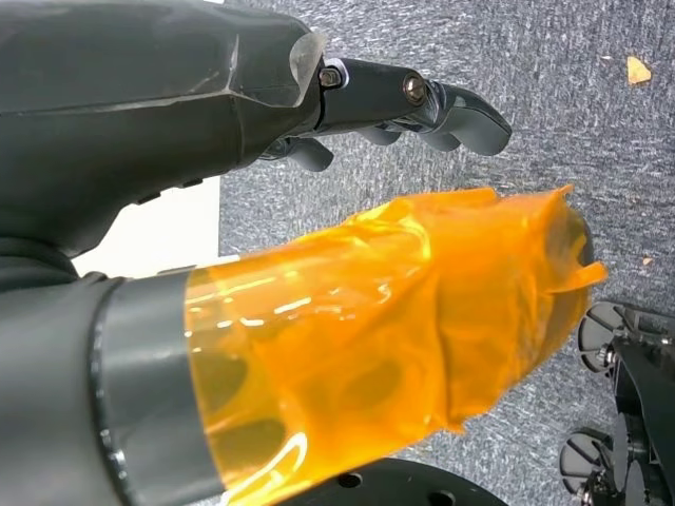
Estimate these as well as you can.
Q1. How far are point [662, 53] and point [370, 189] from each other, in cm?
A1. Roughly 47.9 cm in a straight line.

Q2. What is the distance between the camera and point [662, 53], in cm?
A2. That's 46.4 cm.

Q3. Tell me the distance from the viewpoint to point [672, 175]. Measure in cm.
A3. It's roughly 47.3 cm from the lens.

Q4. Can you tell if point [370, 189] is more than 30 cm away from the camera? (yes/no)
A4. yes

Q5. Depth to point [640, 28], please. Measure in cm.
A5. Close to 47.7 cm.

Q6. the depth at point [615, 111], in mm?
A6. It's roughly 507 mm from the lens.

